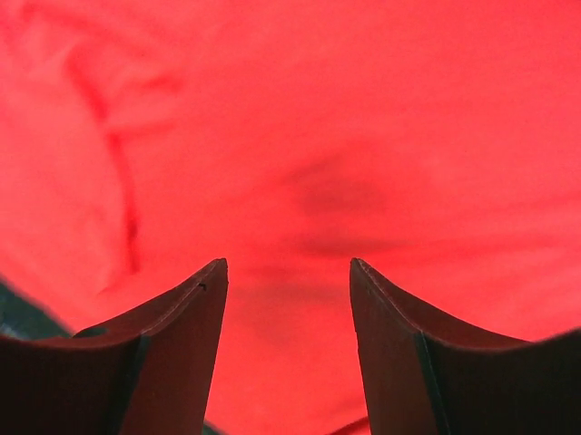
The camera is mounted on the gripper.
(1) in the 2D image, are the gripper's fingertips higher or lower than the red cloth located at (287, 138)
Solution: The gripper's fingertips are lower in the 2D image.
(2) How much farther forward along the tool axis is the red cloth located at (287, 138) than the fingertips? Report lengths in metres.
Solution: The approach-axis offset between the TCP and the red cloth located at (287, 138) is 0.106 m.
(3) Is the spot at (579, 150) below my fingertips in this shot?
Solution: No.
